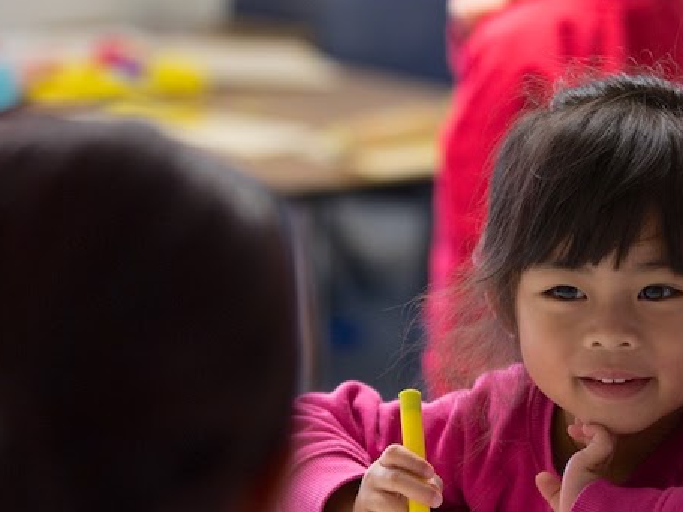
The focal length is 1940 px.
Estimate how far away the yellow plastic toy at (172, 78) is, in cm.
379.3
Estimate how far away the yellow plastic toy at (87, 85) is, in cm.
369.1
